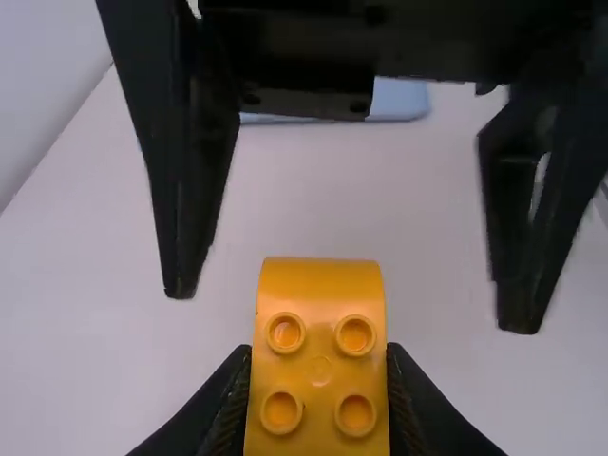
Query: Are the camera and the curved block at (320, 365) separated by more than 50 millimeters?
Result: yes
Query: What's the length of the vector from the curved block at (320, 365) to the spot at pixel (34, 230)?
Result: Straight line: 46.6 centimeters.
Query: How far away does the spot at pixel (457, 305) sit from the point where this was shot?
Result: Somewhere near 32.3 centimeters.
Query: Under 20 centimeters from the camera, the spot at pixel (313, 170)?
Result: no
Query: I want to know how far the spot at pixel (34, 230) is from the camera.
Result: 42.1 centimeters.
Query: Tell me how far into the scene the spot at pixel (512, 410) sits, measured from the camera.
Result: I'd estimate 27.0 centimeters.
